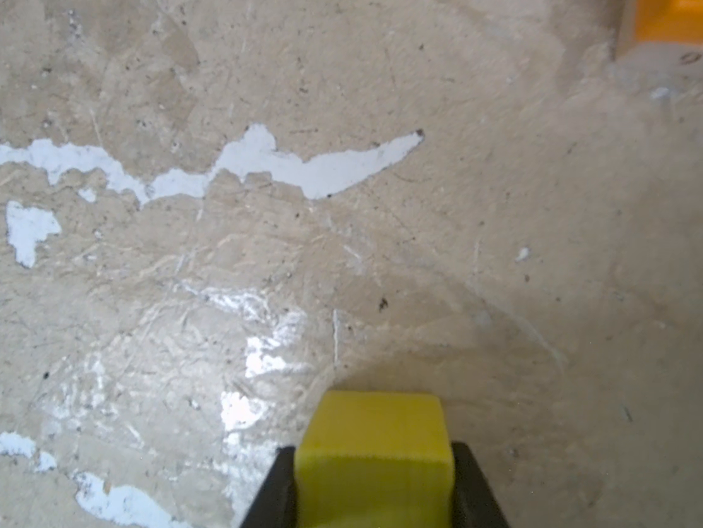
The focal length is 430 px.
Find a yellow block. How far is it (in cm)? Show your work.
Position in the image: (372, 458)
Endpoints: (298, 501), (451, 502)
Apparent size = sqrt((451 - 298)^2 + (502 - 501)^2) = 153 px
Real size: about 2.8 cm
Distance = focal length * real size / apparent size = 430 * 2.8 / 153 = 7.9 cm
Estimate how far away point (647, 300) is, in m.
0.104
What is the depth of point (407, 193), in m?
0.108
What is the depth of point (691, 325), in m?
0.103
